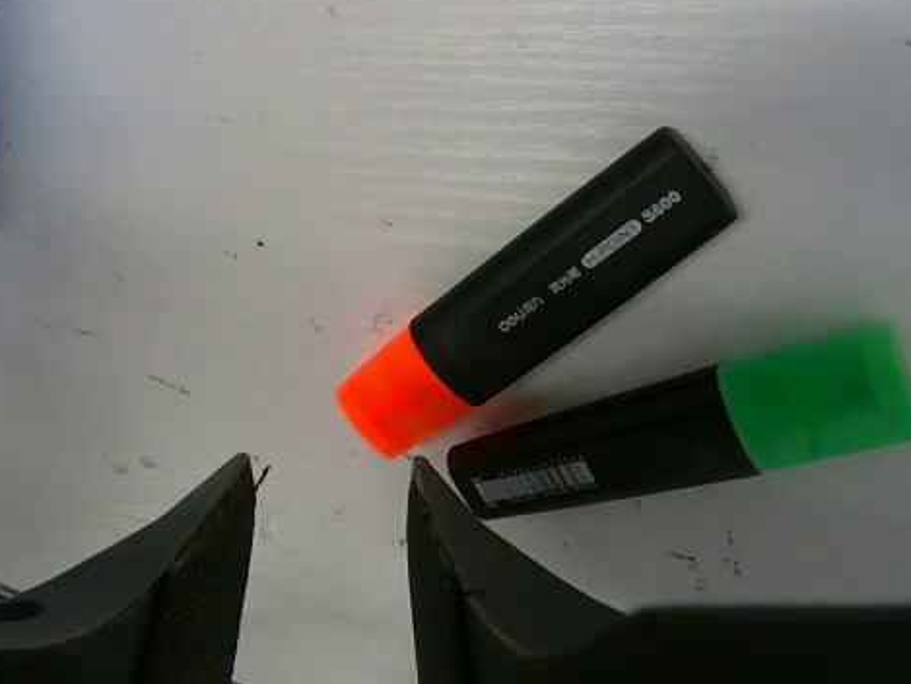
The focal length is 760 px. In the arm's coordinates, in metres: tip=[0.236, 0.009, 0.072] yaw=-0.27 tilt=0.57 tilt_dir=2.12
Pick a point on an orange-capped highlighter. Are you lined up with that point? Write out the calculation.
Orange-capped highlighter: at (657, 205)
Spot straight below the gripper: (418, 370)
Offset right in the picture ≈ 0.047 m
Offset up in the picture ≈ 0.046 m
Picture right, in the arm's axes = (cos(yaw), sin(yaw)) = (cos(-0.27), sin(-0.27)) = (0.964, -0.267)
Picture up, in the arm's axes = (-sin(yaw), cos(yaw)) = (0.267, 0.964)
Move = offset right * picture right + offset up * picture up = 0.047 * (0.964, -0.267) + 0.046 * (0.267, 0.964) = (0.058, 0.032) m
Goal = tip + move = (0.236, 0.009) + (0.058, 0.032) = (0.294, 0.041) m
Length of the move = sqrt(0.058^2 + 0.032^2) = 0.066 m
Lined up (within 0.02 m)? 0.066 >= 0.02, so no
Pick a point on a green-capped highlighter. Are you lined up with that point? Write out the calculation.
Green-capped highlighter: at (834, 395)
Spot straight below the gripper: (418, 370)
Offset right in the picture ≈ 0.086 m
Offset up in the picture ≈ 0.015 m (as if seen from straight overhead; perspective puts the point's pixel below the landing spot)
Picture right, in the arm's axes = (cos(yaw), sin(yaw)) = (cos(-0.27), sin(-0.27)) = (0.964, -0.267)
Picture up, in the arm's axes = (-sin(yaw), cos(yaw)) = (0.267, 0.964)
Move = offset right * picture right + offset up * picture up = 0.086 * (0.964, -0.267) + 0.015 * (0.267, 0.964) = (0.087, -0.009) m
Goal = tip + move = (0.236, 0.009) + (0.087, -0.009) = (0.323, 0.000) m
Length of the move = sqrt(0.087^2 + (-0.009)^2) = 0.087 m
Lined up (within 0.02 m)? 0.087 >= 0.02, so no
